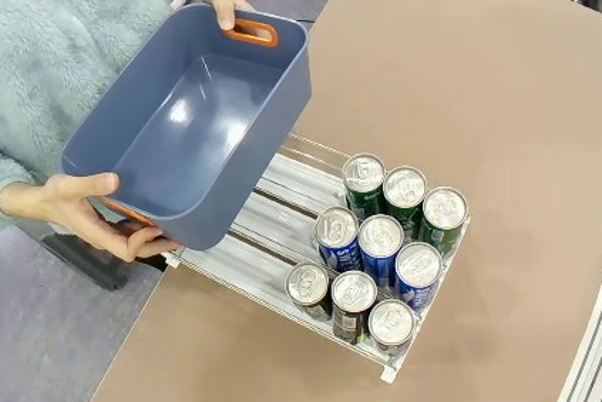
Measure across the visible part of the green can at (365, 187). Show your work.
Real size ≈ 4.0 cm
Edges: (346, 187), (382, 187)
Apparent size = 382 − 346 = 36 px
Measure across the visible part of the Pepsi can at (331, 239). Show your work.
Real size ≈ 4.6 cm
Edges: (316, 241), (356, 238)
Apparent size = √((356 − 316)² + (241 − 238)²) = 40 px
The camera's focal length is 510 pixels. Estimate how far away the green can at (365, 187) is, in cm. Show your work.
Depth = focal length × real size / apparent size = 510 × 4.0 / 36 = 56.7 cm
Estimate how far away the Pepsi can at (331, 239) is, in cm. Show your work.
Depth = focal length × real size / apparent size = 510 × 4.6 / 40 = 58.6 cm
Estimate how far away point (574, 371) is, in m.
0.677
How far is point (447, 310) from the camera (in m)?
0.650
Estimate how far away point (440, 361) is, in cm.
63.3
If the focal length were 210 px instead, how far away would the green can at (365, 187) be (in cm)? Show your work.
Depth = focal length × real size / apparent size = 210 × 4.0 / 36 = 23.3 cm
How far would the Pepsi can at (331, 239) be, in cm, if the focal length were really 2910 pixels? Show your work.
Depth = focal length × real size / apparent size = 2910 × 4.6 / 40 = 334.6 cm
